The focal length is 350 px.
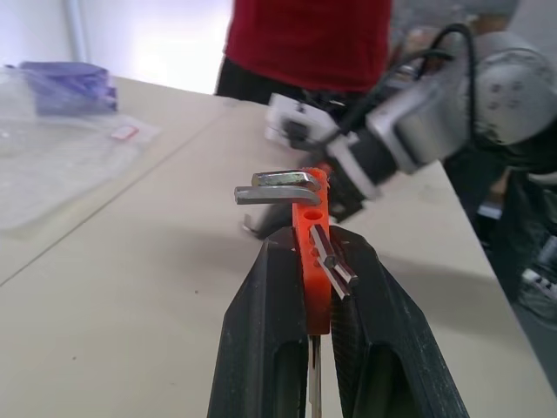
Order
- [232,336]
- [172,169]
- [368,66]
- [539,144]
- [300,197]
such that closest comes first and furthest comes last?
1. [232,336]
2. [300,197]
3. [539,144]
4. [172,169]
5. [368,66]

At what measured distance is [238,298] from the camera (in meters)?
0.07

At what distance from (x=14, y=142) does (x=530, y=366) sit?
1.741 feet

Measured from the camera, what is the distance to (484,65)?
22.1cm

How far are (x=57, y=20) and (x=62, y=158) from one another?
766 millimetres

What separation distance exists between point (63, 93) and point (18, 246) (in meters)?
0.29

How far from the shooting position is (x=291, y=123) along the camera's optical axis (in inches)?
13.08

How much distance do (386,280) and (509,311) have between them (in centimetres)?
28.7

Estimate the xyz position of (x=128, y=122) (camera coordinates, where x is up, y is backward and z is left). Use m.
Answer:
(0.129, -0.493, 0.216)

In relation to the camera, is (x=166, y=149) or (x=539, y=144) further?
(x=166, y=149)

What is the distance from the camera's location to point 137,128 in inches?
19.02

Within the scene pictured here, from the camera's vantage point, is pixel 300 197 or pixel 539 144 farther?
pixel 539 144

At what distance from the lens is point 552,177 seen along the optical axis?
243 millimetres

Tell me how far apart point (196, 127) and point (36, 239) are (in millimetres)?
304

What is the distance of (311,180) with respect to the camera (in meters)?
0.09

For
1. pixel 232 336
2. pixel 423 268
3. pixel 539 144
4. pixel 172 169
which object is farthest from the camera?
pixel 172 169

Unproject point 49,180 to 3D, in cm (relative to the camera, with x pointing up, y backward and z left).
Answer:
(3.1, -34.1, 23.0)

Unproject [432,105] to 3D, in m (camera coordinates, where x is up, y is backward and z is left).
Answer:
(0.075, -0.241, -0.109)

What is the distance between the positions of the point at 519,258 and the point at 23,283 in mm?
1129

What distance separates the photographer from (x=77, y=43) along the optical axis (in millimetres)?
936

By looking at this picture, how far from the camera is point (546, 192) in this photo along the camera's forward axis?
0.26m

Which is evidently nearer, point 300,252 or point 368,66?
point 300,252

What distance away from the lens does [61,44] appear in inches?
36.10
